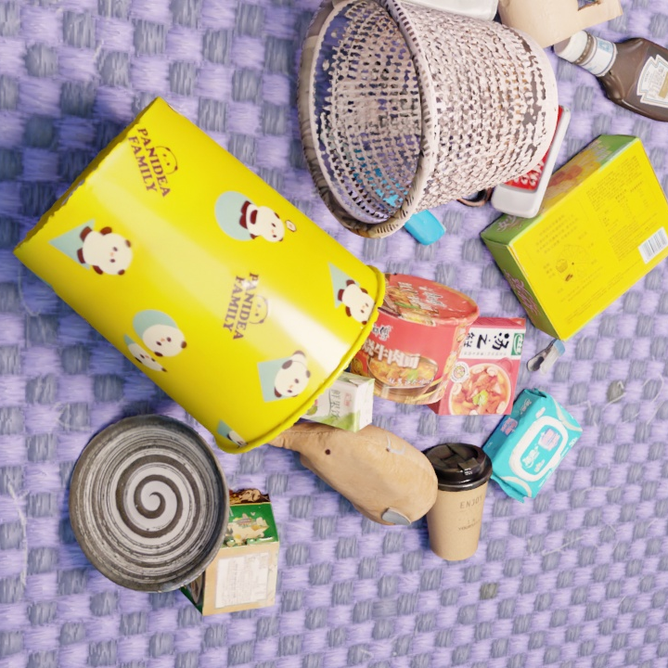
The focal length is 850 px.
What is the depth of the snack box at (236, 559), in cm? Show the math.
Edges: (267, 494), (206, 615)
Real size across the line of sight ≈ 14.6 cm
Size in the image = √((267 − 206)² + (615 − 494)²) = 136 px
Distance = focal length × real size ÷ size in the image = 850 × 14.6 ÷ 136 = 91.2 cm
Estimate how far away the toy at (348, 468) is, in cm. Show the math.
Edges: (298, 422), (423, 516)
Real size across the line of sight ≈ 17.3 cm
Size in the image = √((423 − 298)² + (516 − 422)²) = 156 px
Distance = focal length × real size ÷ size in the image = 850 × 17.3 ÷ 156 = 94.3 cm
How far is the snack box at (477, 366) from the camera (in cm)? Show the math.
Edges: (480, 316), (479, 415)
Real size across the line of sight ≈ 11.9 cm
Size in the image = √((480 − 479)² + (415 − 316)²) = 99 px
Distance = focal length × real size ÷ size in the image = 850 × 11.9 ÷ 99 = 102.2 cm
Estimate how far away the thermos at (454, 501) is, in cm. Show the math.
Edges: (456, 442), (459, 560)
Real size across the line of sight ≈ 14.5 cm
Size in the image = √((459 − 456)² + (560 − 442)²) = 118 px
Distance = focal length × real size ÷ size in the image = 850 × 14.5 ÷ 118 = 104.4 cm
